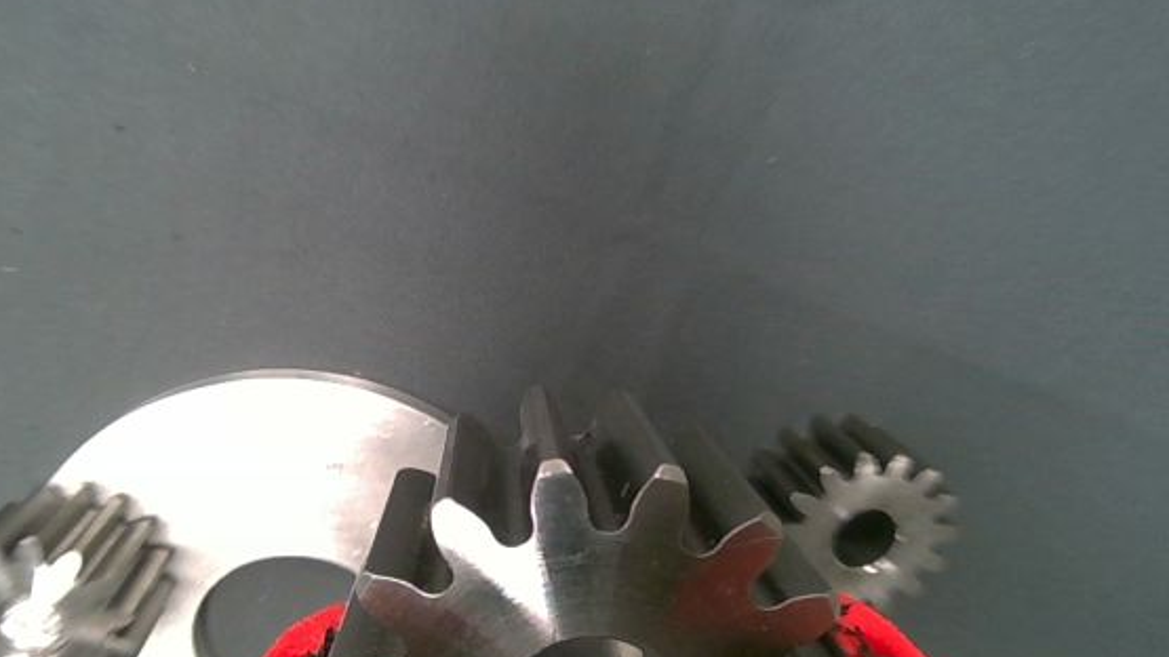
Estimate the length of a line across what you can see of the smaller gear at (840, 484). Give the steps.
True span: about 4.5 cm
Endpoints: (786, 430), (927, 571)
Span in pixels = sqrt((927 - 786)^2 + (571 - 430)^2) = 199 px
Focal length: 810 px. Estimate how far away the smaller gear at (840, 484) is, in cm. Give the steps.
Distance from the camera = focal length * true span / span in pixels = 810 * 4.5 / 199 = 18.3 cm
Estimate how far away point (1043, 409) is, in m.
0.204
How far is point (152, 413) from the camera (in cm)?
17.7
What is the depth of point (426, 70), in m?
0.167
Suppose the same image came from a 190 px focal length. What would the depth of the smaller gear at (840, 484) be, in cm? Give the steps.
Distance from the camera = focal length * true span / span in pixels = 190 * 4.5 / 199 = 4.3 cm
